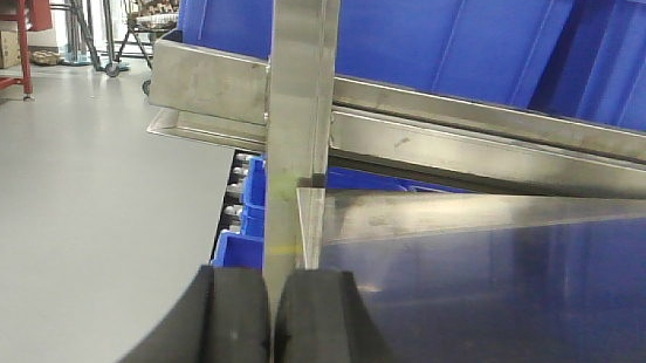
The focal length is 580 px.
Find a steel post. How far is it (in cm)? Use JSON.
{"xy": [306, 80], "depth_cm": 55.0}
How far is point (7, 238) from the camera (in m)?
1.947
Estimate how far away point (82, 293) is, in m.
1.650
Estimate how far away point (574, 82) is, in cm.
69.8
